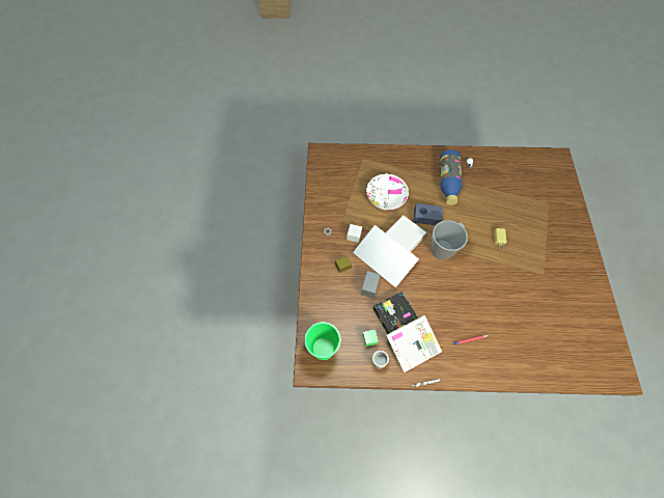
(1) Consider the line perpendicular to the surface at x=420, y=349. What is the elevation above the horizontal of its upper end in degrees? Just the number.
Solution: 70
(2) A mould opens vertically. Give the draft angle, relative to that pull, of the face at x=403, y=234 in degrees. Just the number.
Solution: 90
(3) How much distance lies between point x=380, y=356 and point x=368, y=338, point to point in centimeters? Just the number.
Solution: 5.1
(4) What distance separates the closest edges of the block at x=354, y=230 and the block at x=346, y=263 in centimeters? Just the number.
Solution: 5.6
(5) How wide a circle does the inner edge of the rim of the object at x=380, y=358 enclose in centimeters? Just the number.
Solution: 3.2
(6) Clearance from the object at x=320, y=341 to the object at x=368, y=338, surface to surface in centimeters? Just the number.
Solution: 6.8
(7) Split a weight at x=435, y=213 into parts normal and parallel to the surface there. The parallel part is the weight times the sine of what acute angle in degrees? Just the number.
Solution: 1
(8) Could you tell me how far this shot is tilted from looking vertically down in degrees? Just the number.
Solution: 26
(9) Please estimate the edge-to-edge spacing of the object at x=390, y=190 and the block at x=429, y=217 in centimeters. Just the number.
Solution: 2.8
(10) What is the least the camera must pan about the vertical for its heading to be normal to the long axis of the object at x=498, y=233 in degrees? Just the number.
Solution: 84
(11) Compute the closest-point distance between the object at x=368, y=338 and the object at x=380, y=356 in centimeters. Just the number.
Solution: 2.2
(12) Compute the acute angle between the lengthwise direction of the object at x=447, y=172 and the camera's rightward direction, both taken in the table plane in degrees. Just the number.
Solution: 85
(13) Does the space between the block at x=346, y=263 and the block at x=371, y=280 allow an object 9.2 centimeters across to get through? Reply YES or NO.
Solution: NO
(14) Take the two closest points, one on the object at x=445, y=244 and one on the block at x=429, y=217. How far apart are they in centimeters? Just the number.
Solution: 3.8
